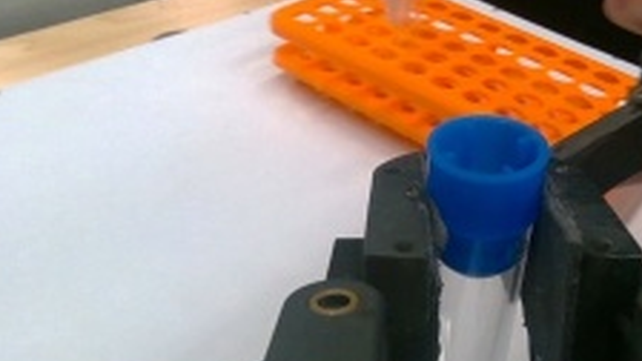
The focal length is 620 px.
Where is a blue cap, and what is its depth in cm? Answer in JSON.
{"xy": [488, 150], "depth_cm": 10.9}
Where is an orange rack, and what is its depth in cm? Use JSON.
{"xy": [434, 70], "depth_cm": 37.3}
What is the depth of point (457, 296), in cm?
10.2
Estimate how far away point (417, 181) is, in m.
0.10
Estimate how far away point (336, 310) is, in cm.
7.2
